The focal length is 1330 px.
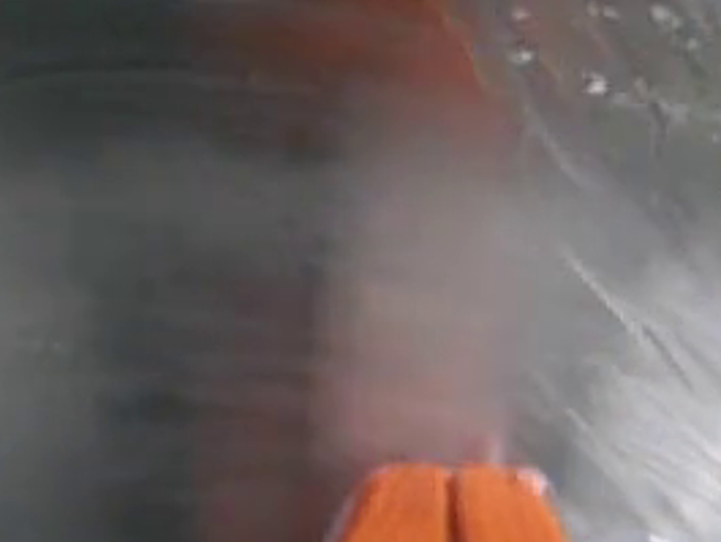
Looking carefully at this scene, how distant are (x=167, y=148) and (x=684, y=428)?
0.05 m

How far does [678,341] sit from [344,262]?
32 mm

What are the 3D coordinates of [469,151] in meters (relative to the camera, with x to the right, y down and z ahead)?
(0.010, -0.011, 0.120)

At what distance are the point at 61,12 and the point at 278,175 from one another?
0.89 inches

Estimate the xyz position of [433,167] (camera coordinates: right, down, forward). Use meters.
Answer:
(0.007, -0.009, 0.120)

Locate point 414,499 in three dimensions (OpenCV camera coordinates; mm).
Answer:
(4, 18, 108)

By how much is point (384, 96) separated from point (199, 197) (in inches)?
0.73

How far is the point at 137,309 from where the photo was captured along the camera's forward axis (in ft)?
0.39

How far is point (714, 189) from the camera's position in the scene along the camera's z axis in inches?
4.82

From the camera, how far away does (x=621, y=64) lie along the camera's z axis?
120 millimetres

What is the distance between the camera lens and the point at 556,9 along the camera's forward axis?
0.390ft

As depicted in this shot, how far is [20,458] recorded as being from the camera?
0.12 m

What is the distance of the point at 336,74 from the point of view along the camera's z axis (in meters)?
0.12

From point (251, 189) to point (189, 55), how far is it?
13 millimetres

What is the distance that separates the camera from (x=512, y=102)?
12.0 centimetres

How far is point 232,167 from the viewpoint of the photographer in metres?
0.12

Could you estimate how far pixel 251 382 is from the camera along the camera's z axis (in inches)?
4.73
